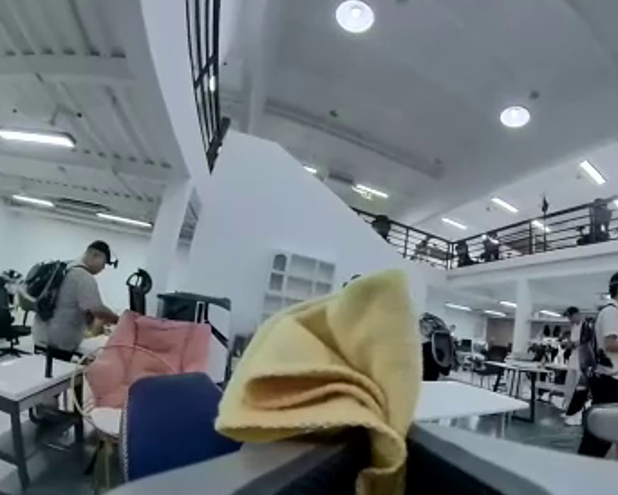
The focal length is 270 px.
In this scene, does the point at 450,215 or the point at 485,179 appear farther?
the point at 450,215

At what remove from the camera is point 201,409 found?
30.41 inches

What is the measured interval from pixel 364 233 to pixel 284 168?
172.2 centimetres

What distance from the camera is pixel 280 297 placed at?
13.166ft

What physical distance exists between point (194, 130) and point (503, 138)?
670.6 centimetres

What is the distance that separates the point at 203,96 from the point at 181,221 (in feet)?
5.059

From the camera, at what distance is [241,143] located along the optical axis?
4.599 m

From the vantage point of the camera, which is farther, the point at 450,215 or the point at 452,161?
the point at 450,215

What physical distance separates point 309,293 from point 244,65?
4.260 meters

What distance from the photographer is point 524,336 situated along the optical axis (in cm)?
398.7

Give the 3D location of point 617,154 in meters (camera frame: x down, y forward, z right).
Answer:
(-2.709, 3.910, 7.038)

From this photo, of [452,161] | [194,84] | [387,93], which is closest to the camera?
[194,84]

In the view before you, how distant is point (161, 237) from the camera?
3.113m

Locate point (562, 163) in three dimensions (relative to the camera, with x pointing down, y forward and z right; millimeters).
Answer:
(-2540, 5147, 6337)

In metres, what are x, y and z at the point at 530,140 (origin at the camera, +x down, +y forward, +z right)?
(-2.939, 5.238, 5.205)

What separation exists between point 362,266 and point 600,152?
258.36 inches

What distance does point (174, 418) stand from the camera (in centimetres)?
67.6

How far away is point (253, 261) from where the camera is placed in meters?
4.107

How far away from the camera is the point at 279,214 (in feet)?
14.404

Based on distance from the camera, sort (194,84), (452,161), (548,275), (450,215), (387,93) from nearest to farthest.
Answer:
(194,84)
(548,275)
(387,93)
(452,161)
(450,215)

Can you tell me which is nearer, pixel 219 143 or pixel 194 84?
pixel 194 84

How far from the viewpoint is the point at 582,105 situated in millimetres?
3672

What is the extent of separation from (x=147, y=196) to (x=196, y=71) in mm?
2923
